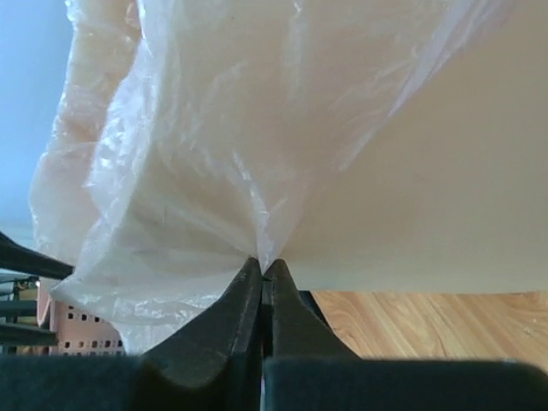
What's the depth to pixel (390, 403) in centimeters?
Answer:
3.1 cm
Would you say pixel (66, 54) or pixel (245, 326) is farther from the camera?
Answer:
pixel (66, 54)
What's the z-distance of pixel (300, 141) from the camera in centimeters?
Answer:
15.9 cm
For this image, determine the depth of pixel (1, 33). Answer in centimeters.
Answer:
65.5 cm
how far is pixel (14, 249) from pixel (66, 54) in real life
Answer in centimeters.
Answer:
59.5 cm
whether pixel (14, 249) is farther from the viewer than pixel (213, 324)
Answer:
yes
